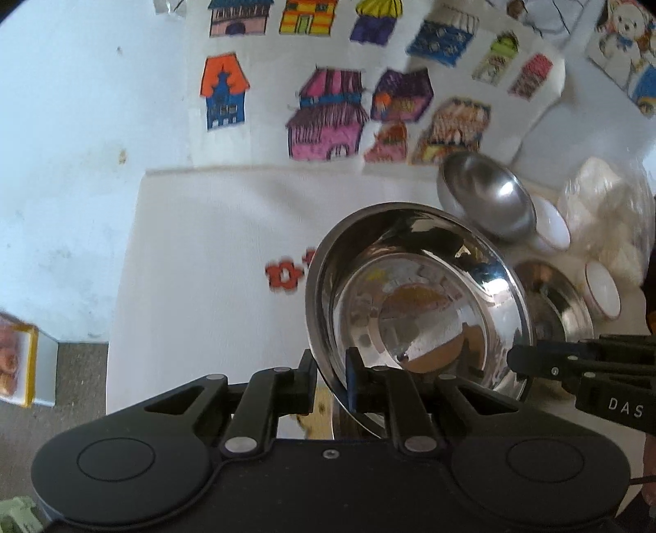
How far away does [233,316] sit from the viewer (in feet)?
0.774

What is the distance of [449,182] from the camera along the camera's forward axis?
0.295 m

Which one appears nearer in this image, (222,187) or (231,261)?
(231,261)

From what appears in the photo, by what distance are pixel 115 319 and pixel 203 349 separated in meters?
0.088

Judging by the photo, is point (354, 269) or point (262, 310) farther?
point (262, 310)

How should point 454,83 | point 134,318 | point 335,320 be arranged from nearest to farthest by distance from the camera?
point 335,320
point 134,318
point 454,83

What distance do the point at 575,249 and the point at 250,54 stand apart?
474 mm

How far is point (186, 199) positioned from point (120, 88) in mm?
137

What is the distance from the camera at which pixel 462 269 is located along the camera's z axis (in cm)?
19.8

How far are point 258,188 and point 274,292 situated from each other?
0.385 feet

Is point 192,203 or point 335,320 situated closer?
point 335,320

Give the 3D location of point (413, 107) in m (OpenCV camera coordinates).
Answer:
(0.084, -0.177, 0.265)

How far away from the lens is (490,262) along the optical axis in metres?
0.191

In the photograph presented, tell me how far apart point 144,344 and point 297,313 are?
13.0cm

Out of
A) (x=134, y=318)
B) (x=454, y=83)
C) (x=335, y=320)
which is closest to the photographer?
(x=335, y=320)

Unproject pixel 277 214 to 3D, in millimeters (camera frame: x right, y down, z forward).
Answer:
(-52, -67, 289)

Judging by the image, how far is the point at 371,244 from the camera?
19.0 cm

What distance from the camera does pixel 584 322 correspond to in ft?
0.910

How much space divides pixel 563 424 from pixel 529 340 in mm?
146

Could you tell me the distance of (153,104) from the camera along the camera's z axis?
0.701ft

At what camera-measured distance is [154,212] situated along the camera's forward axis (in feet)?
0.866

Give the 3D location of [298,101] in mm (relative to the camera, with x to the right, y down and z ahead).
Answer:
(-30, -169, 249)

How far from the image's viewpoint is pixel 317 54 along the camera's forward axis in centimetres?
20.6
